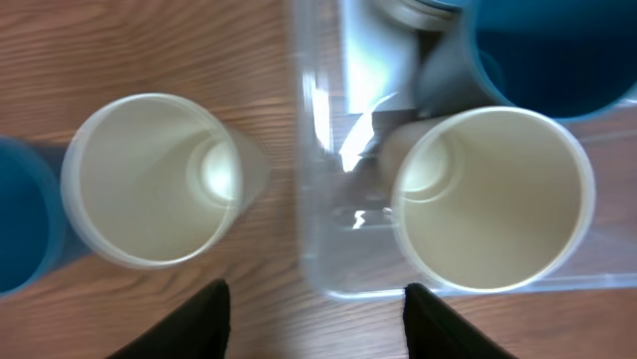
With respect to the gripper tips, the lateral displacement of the blue cup at <27, 214> is 21.8 centimeters left.
From where the picture was taken, the blue cup at <27, 214> is about 23.9 centimeters away.
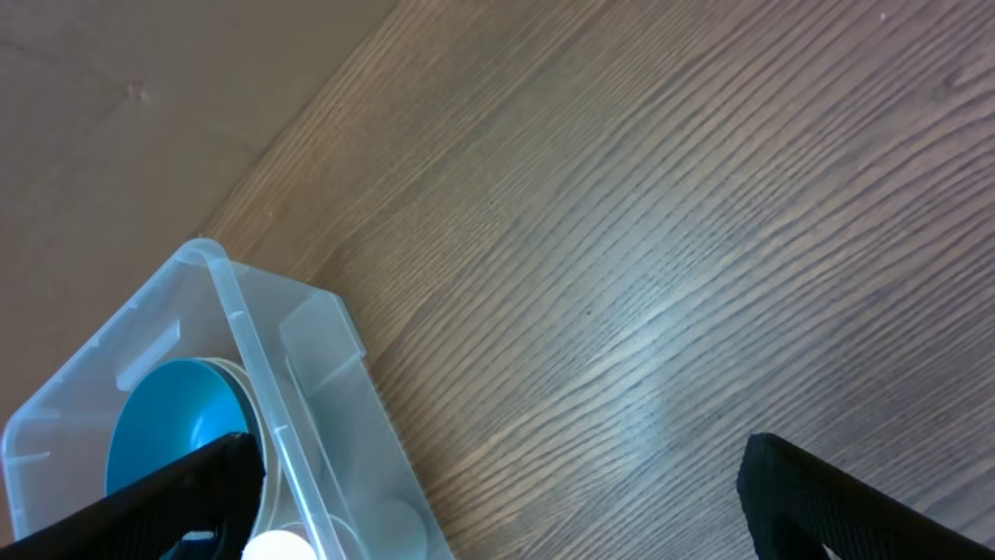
With respect to the gripper tips, the lateral displacement of the container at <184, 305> is 24.3 centimeters left.
From where the picture was taken, the container is about 39.1 centimeters away.
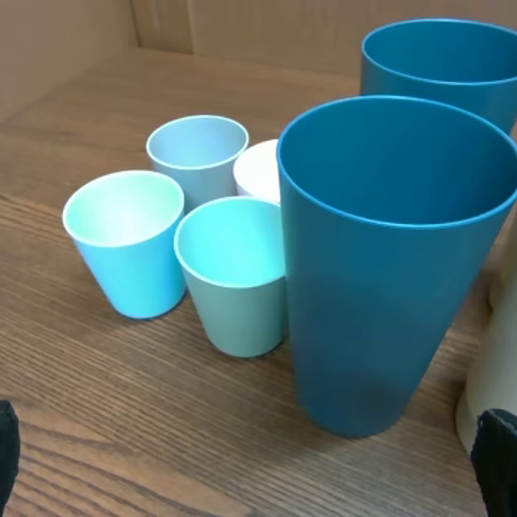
With respect to the gripper tips, the lateral displacement of the pale blue cup at <196, 145> is 4.5 centimeters left.
From where the picture was taken, the light blue cup at <125, 208> is about 33.1 centimeters away.
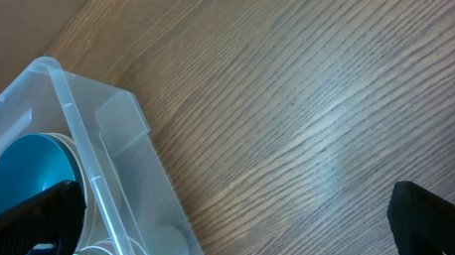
With respect to the gripper tips, the lateral displacement of the blue bowl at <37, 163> is 26.5 centimeters left.
From where the picture was taken, the blue bowl is about 43.3 centimeters away.
